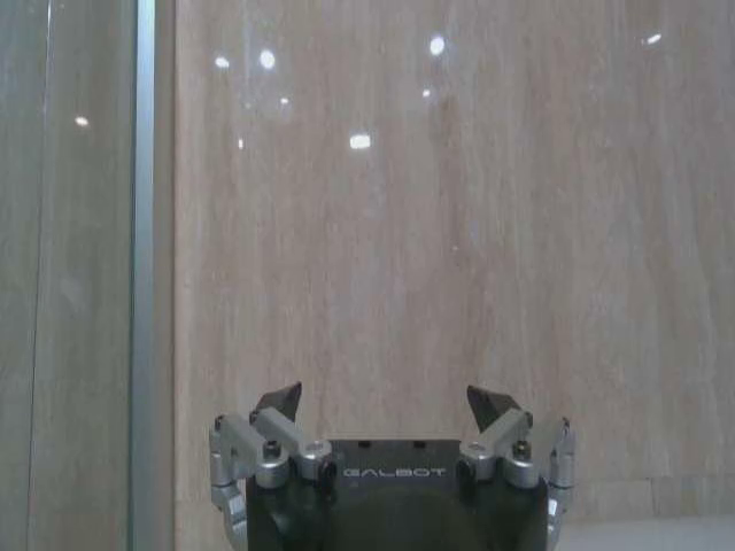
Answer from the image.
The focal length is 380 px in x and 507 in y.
Along the viewing direction, how far away is point <219, 319>? (in meters)
Approx. 0.445 meters.
Tell me which of point <61, 150> and point <353, 52> sits nearer to the lens.
Point <61, 150>.
From the camera, how far is point <668, 489>? (in meters)
Approx. 0.432 meters.
How far off is point <156, 117> from whoever took this picture? (in meters)
Approx. 0.449 meters.
